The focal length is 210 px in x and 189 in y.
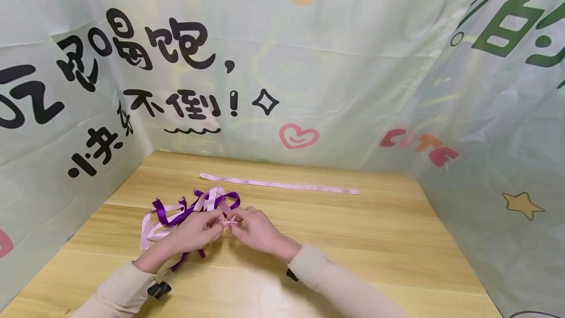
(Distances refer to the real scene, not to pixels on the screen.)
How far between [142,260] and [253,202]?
0.306m

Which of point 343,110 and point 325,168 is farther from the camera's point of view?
point 325,168

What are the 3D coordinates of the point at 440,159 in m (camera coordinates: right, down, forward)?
(0.502, 0.001, 0.644)

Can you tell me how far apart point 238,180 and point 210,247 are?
0.802ft

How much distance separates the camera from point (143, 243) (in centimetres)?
50.6

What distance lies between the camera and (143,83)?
555mm

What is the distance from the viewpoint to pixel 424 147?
66.2cm

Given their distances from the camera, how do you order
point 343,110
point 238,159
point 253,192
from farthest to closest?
point 238,159
point 253,192
point 343,110

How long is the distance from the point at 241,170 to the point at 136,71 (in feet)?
1.393

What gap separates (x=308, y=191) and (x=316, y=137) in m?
0.194

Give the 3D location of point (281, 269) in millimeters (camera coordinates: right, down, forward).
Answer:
(6, 289, 489)

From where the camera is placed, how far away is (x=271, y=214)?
58.4cm

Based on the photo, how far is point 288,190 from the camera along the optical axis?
67.1 cm

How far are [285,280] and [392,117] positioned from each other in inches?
21.32

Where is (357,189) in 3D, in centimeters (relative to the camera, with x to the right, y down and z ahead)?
(26.8, 11.5, 70.3)

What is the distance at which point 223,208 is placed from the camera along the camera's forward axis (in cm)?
59.4

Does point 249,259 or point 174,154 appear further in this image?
point 174,154

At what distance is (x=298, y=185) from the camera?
0.697 meters

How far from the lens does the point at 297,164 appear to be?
2.599ft

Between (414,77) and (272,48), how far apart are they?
34.4 cm

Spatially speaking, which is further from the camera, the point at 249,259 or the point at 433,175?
the point at 433,175

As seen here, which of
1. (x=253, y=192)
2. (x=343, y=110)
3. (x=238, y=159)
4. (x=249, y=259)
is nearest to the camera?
(x=249, y=259)

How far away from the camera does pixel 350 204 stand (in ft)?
2.112
